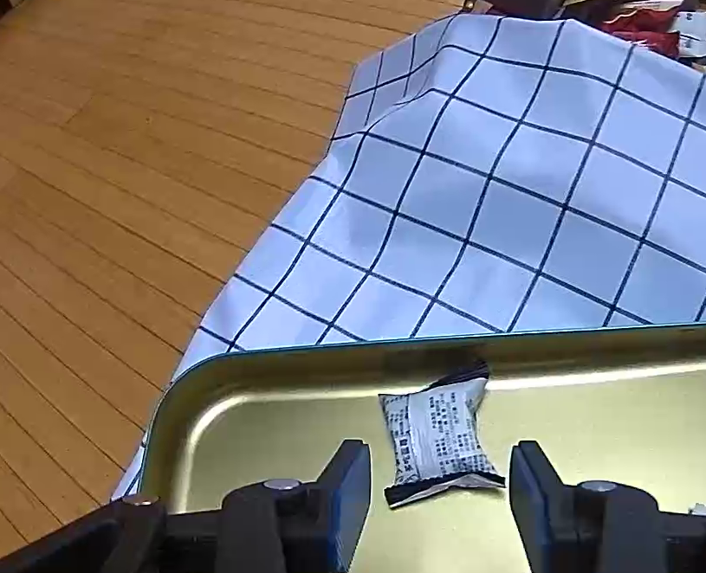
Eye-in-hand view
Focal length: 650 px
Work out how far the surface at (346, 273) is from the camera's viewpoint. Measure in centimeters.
34.7 centimeters
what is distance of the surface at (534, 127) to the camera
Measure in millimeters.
315 millimeters
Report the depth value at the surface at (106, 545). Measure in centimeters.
8.6 centimeters
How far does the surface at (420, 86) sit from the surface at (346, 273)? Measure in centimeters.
11.7 centimeters
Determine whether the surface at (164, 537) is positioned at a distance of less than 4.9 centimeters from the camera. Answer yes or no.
no
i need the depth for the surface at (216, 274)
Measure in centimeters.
76.5 centimeters
